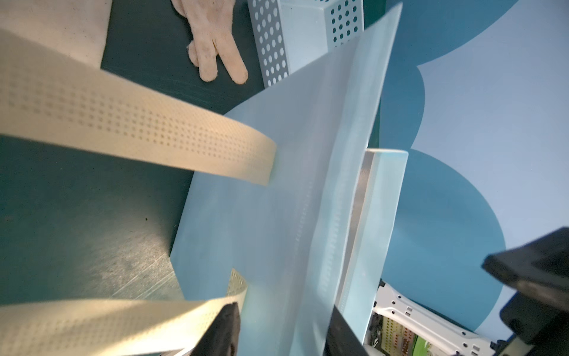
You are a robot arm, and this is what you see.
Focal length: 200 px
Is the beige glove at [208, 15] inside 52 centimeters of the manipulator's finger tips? Yep.
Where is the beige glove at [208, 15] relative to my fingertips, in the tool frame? Left: 10.1 centimeters, up: 16.9 centimeters, forward: 29.0 centimeters.
